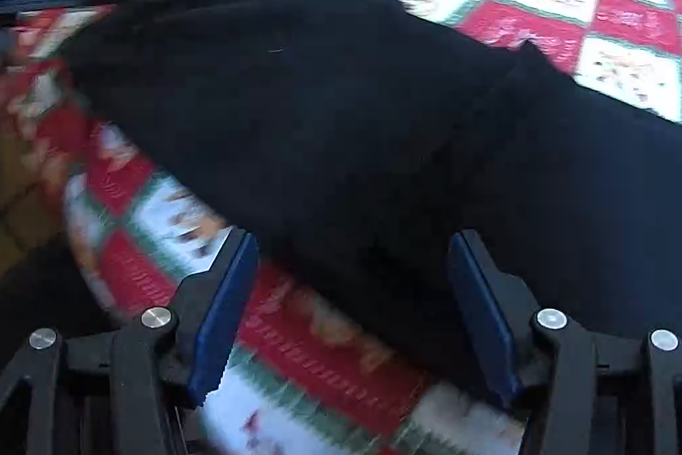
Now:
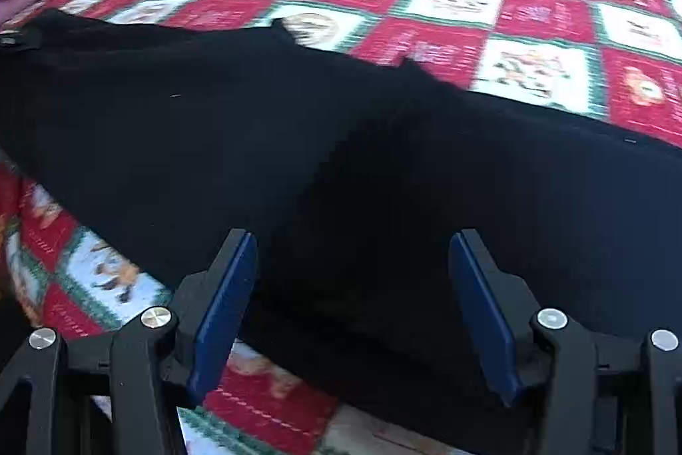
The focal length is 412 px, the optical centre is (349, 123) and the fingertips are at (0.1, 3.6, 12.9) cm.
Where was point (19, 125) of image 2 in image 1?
[94, 68]
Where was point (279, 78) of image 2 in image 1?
[385, 47]
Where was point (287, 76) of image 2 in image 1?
[393, 45]
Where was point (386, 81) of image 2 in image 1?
[500, 61]
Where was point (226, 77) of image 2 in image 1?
[331, 38]
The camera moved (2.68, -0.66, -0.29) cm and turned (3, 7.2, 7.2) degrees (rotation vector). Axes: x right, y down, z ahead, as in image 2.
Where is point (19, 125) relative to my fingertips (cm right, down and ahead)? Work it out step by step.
In image 1: (94, 68)
Lens distortion: too large to triangulate
Depth by eye ≈ 22.5 cm
Right of the camera ≈ -23.7 cm
Down from the camera ≈ 0.1 cm
From the fingertips = (right, down, depth) - fingertips = (-23.7, 0.1, 22.5) - (0.1, 3.6, 12.9) = (-23.8, -3.5, 9.6) cm
Would the fingertips close on that exact spot? no
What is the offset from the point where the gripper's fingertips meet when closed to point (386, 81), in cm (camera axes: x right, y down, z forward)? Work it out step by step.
In image 1: (500, 61)
Lens distortion: too large to triangulate
Depth by eye ≈ 20.6 cm
Right of the camera = (x - centre x) · depth / focal length = (386 - 349) · 20.6 / 412 = 1.9 cm
Down from the camera = (y - centre y) · depth / focal length = (81 - 123) · 20.6 / 412 = -2.1 cm
From the fingertips = (right, down, depth) - fingertips = (1.9, -2.1, 20.6) - (0.1, 3.6, 12.9) = (1.8, -5.7, 7.7) cm
Would the fingertips close on that exact spot? no
